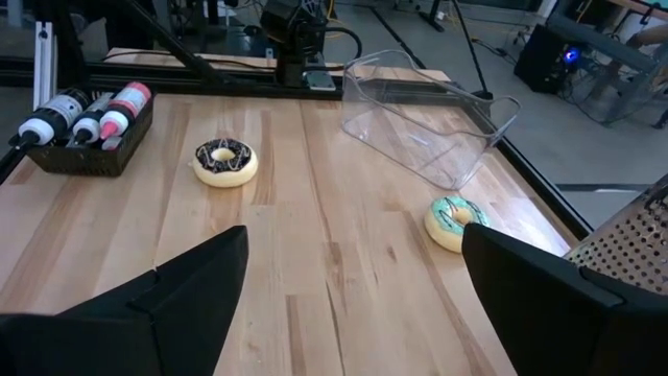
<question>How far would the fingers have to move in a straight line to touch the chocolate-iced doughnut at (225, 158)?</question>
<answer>about 0.377m</answer>
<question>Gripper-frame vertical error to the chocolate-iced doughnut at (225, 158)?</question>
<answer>down by 0.068m</answer>
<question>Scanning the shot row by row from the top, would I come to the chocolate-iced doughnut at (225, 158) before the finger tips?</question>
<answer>yes</answer>
